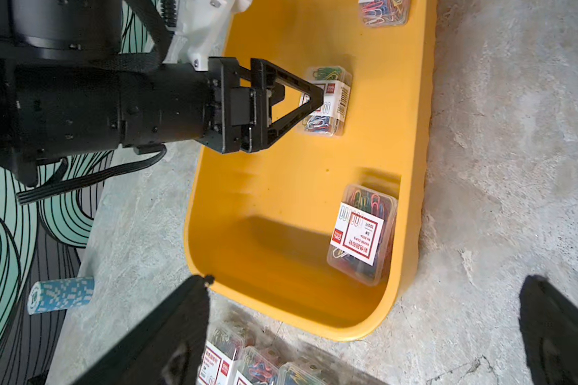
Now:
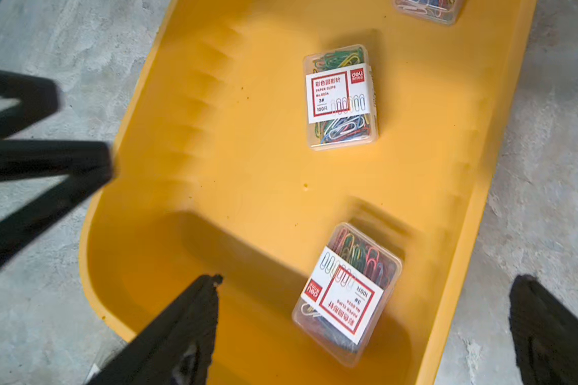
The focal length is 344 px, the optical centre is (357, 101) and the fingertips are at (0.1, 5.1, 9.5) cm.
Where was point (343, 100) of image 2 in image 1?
[332, 105]
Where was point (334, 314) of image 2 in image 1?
[354, 248]
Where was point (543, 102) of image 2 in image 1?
[480, 54]
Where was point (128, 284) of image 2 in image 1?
[217, 264]
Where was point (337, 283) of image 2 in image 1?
[352, 225]
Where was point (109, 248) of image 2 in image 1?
[204, 248]
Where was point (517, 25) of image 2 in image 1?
[423, 10]
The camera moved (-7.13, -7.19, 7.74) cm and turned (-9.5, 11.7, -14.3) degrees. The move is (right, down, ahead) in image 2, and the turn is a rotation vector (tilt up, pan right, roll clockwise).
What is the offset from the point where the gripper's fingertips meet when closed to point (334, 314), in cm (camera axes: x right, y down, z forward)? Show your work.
In image 1: (354, 248)
Lens distortion: small
Without the rotation = (354, 248) rotated by (9.5, -11.7, 14.3) degrees = (256, 175)
Disparity in y = 175 − 314 = -139 px
Pixels from centre = 175 − 101 = 74 px
Depth = (focal length × move down − pixels from centre × move ahead) ÷ disparity = (344 × (-7.19) − 74 × 7.74) ÷ (-139) = (-2473.36 − 572.76) ÷ (-139) = -3046.12 ÷ (-139) = 21.9 cm
Right of the camera ≈ -1.5 cm
Down from the camera ≈ 12.7 cm
Offset = (right, down, depth) − fingertips = (-1.5, 12.7, 21.9) − (0.1, 5.1, 9.5) = (-1.6, 7.6, 12.4) cm
Would closing now pinch that exact spot? no
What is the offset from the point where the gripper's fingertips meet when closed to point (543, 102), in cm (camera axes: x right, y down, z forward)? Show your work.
In image 1: (480, 54)
Lens distortion: small
Without the rotation = (480, 54) rotated by (9.5, -11.7, 14.3) degrees = (423, 22)
Disparity in x = 423 − 543 = -120 px
Pixels from centre = 423 − 357 = 66 px
Depth = (focal length × move right − pixels from centre × move ahead) ÷ disparity = (344 × (-7.13) − 66 × 7.74) ÷ (-120) = (-2452.72 − 510.84) ÷ (-120) = -2963.56 ÷ (-120) = 24.7 cm
Right of the camera = (x − centre x) × depth ÷ focal length = (543 − 357) × 24.7 ÷ 344 = 13.4 cm
Down from the camera = (y − centre y) × depth ÷ focal length = (102 − 101) × 24.7 ÷ 344 = 0.1 cm
Offset = (right, down, depth) − fingertips = (13.4, 0.1, 24.7) − (0.1, 5.1, 9.5) = (13.3, -5.0, 15.2) cm
Would closing now pinch that exact spot? no
